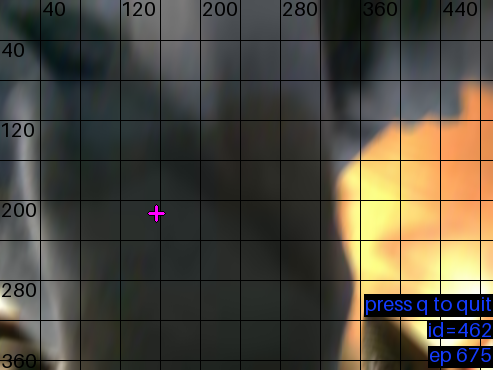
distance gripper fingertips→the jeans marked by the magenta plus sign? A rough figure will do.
The fingertips are 10 cm from the jeans marked by the magenta plus sign.
